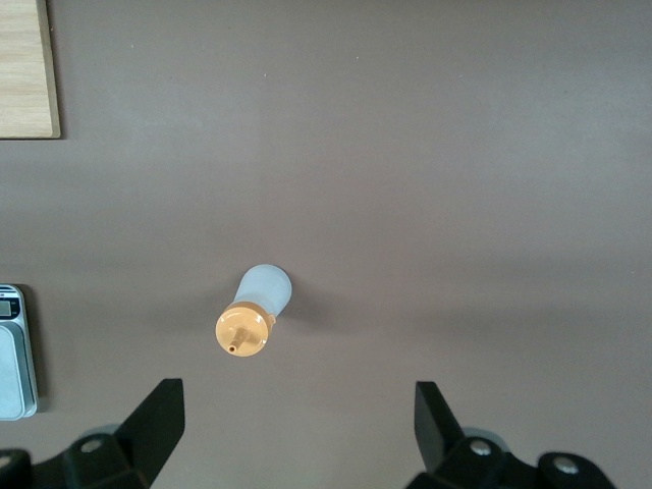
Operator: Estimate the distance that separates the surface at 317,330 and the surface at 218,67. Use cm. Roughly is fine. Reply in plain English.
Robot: The surface at 317,330 and the surface at 218,67 are 37 cm apart.
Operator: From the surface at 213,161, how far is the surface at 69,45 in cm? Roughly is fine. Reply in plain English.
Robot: Straight-line distance, the surface at 213,161 to the surface at 69,45: 23 cm.
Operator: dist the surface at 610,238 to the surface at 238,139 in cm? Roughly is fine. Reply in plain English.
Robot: The real-world distance between the surface at 610,238 and the surface at 238,139 is approximately 51 cm.
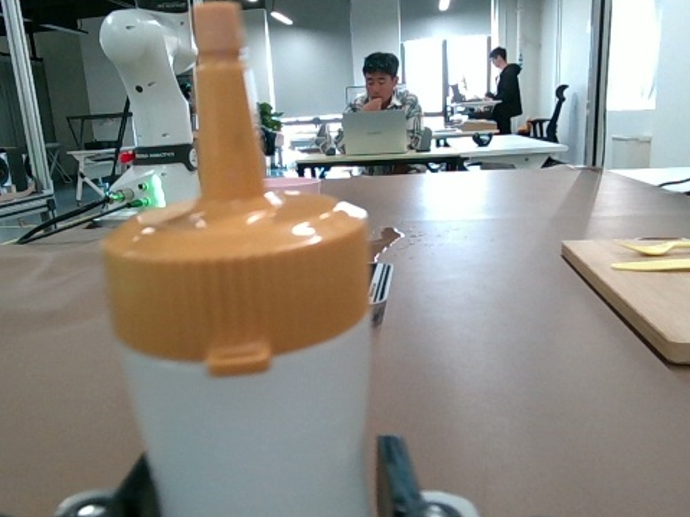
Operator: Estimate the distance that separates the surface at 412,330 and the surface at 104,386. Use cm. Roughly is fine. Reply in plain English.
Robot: The surface at 412,330 and the surface at 104,386 are 25 cm apart.
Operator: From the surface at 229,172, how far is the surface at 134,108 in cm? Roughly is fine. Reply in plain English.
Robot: Straight-line distance, the surface at 229,172 to the surface at 134,108: 107 cm.
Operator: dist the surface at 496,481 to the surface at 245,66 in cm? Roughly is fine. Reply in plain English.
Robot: The real-world distance between the surface at 496,481 and the surface at 245,66 is approximately 24 cm.
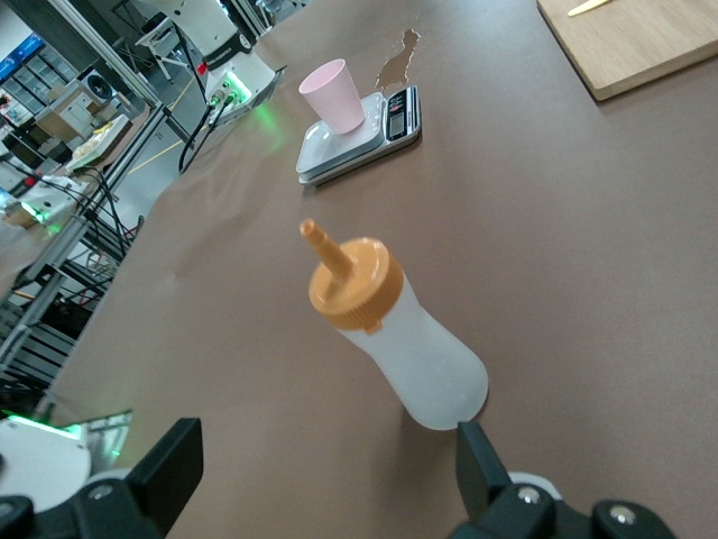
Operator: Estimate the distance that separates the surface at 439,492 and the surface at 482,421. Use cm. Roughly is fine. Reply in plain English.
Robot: The surface at 439,492 and the surface at 482,421 are 6 cm apart.
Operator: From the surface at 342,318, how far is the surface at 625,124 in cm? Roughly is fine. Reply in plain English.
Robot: Straight-line distance, the surface at 342,318 to the surface at 625,124: 37 cm.
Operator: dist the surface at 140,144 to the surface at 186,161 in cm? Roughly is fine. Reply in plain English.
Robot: The real-world distance between the surface at 140,144 and the surface at 186,161 is approximately 88 cm.
